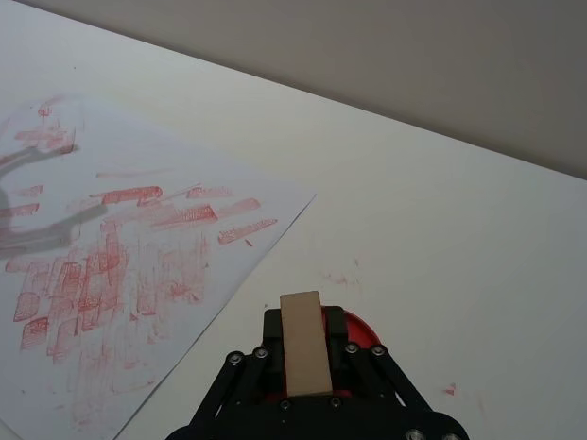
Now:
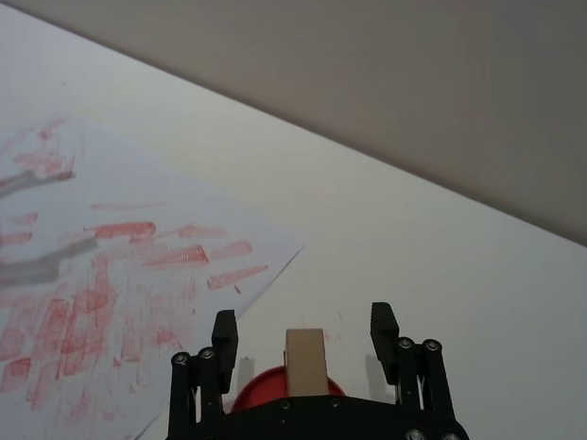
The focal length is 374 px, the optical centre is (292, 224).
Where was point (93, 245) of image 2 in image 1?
[101, 211]
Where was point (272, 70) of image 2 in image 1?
[267, 32]
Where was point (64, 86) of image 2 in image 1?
[59, 66]
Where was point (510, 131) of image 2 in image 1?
[516, 67]
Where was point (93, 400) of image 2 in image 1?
[112, 352]
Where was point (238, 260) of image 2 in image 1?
[247, 215]
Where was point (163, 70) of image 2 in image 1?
[157, 45]
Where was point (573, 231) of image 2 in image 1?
[586, 168]
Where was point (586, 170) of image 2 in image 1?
out of view
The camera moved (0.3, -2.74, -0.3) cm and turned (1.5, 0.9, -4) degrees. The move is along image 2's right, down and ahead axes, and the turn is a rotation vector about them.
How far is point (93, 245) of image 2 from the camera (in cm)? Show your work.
Same point in image 1: (101, 211)
Lens distortion: small
With the camera's turn undone = (101, 211) rotated by (-1.5, -0.9, 4) degrees = (95, 207)
Shift in y = 207 - 245 = -38 px
Pixels from centre = 207 - 224 = -17 px
Depth = (focal length × move down - pixels from centre × move ahead) / shift = (374 × (-2.74) - (-17) × (-0.3)) / (-38) = (-1024.76 - 5.1) / (-38) = -1029.86 / (-38) = 27.1 cm
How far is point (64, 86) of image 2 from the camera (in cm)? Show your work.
Same point in image 1: (59, 66)
Lens distortion: small
With the camera's turn undone = (59, 66) rotated by (-1.5, -0.9, 4) degrees = (65, 60)
Shift in y = 60 - 86 = -26 px
Pixels from centre = 60 - 224 = -164 px
Depth = (focal length × move down - pixels from centre × move ahead) / shift = (374 × (-2.74) - (-164) × (-0.3)) / (-26) = (-1024.76 - 49.2) / (-26) = -1073.96 / (-26) = 41.3 cm
